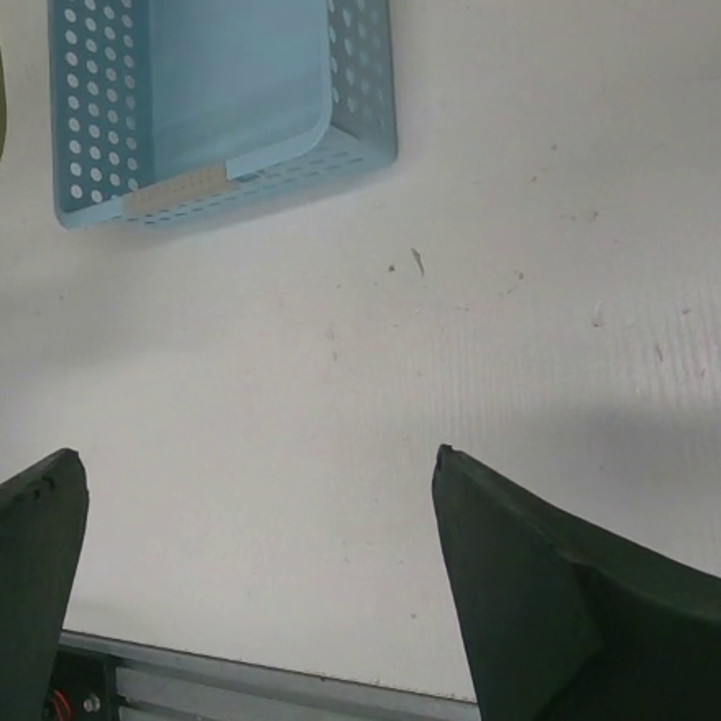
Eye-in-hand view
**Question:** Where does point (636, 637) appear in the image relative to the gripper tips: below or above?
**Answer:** below

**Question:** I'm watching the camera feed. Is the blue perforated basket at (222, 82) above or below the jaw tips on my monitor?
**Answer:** above

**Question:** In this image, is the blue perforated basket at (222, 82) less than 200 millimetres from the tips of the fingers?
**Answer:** no

